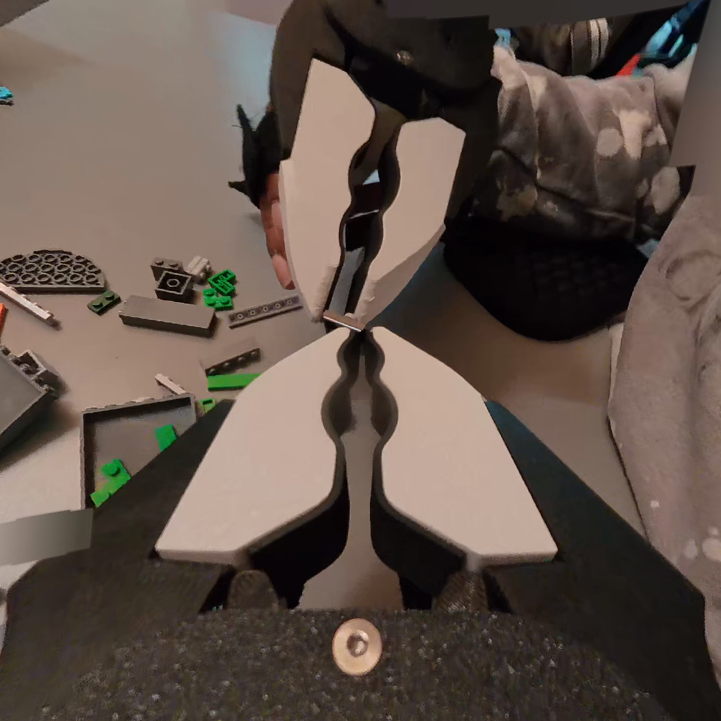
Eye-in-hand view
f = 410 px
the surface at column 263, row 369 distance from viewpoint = 9 inches.
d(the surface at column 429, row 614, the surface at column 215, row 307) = 9 inches.
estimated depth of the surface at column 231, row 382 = 9 inches.
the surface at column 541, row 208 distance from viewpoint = 11 inches.
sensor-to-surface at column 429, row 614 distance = 2 inches.
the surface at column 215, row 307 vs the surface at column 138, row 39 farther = The surface at column 138, row 39.
